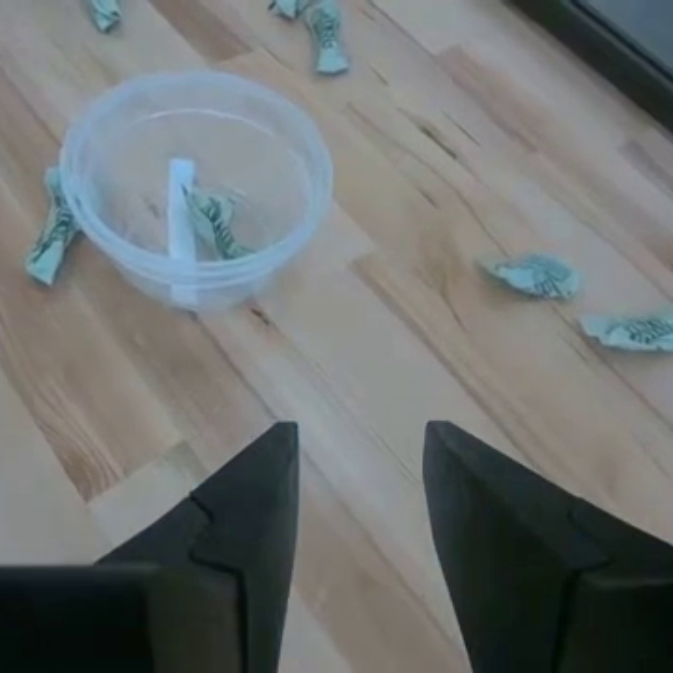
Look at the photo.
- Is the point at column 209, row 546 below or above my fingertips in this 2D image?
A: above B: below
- B: below
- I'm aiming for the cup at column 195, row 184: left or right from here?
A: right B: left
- B: left
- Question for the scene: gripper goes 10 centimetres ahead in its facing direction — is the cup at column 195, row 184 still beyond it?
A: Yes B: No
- A: Yes
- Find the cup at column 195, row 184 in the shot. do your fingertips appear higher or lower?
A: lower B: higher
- A: lower
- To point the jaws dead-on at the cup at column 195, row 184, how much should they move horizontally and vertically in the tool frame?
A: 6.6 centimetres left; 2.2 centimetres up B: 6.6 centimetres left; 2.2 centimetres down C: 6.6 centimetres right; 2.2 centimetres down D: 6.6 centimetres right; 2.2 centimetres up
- A: 6.6 centimetres left; 2.2 centimetres up
